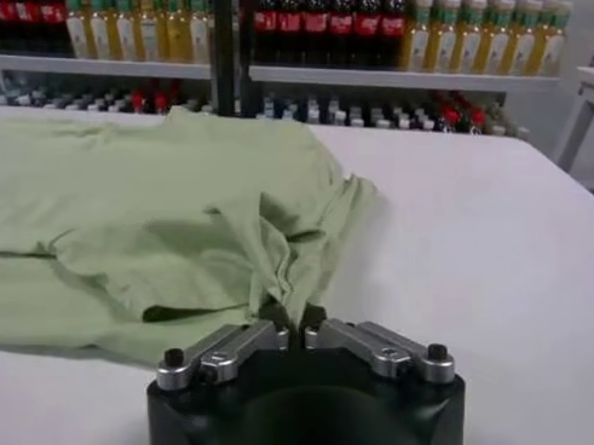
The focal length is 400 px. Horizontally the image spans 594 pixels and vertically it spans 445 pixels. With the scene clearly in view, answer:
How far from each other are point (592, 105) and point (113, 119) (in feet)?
3.51

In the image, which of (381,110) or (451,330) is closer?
(451,330)

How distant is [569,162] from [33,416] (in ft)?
4.04

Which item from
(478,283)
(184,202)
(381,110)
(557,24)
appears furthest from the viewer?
(381,110)

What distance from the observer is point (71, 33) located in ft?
3.72

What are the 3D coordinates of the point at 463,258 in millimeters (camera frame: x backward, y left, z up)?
(-292, -120, -26)

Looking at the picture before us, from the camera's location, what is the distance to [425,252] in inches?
11.71

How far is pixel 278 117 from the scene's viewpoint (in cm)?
129.8

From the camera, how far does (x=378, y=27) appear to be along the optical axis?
3.645ft

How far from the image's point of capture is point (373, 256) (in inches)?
11.39

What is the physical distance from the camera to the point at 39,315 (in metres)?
0.22

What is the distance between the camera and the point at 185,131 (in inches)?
18.14

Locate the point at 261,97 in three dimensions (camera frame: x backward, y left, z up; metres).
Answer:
(-1.360, 0.120, 0.423)

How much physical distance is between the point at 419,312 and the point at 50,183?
0.33m

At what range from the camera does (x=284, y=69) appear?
1134 millimetres

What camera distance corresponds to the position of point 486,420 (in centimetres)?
18.5

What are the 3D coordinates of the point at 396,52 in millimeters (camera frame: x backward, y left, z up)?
(-1155, -282, 483)

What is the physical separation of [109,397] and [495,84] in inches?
49.06

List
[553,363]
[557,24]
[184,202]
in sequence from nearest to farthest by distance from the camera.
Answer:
[553,363], [184,202], [557,24]

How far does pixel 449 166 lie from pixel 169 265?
1.010 feet

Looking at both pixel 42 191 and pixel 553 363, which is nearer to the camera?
pixel 553 363

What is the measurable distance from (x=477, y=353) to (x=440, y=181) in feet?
0.70

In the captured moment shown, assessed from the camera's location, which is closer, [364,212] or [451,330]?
[451,330]
